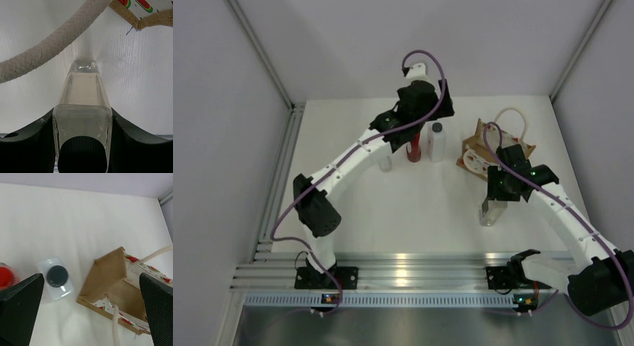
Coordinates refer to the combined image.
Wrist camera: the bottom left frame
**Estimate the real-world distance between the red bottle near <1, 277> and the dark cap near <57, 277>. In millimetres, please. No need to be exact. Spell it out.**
eighty-three millimetres

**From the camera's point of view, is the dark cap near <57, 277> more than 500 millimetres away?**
no

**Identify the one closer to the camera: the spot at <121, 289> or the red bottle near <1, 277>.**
the red bottle near <1, 277>

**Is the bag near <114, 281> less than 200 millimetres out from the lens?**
no

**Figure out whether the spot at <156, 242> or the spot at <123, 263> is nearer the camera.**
the spot at <123, 263>

